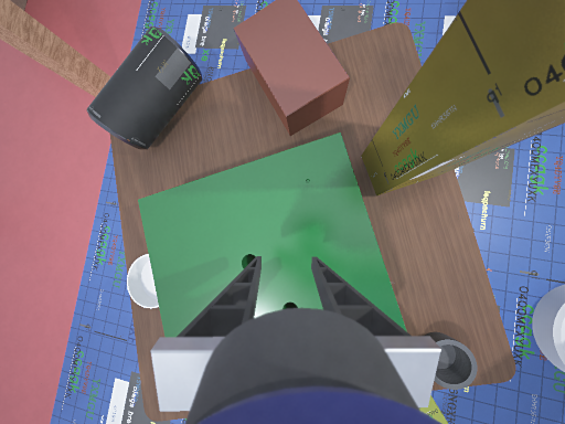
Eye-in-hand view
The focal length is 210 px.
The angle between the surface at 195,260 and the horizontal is 0°.
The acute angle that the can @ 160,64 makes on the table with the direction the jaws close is 51°.
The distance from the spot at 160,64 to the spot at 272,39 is 0.121 meters.
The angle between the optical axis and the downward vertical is 9°.
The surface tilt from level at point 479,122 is 90°.
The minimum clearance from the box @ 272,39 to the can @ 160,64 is 0.056 meters.
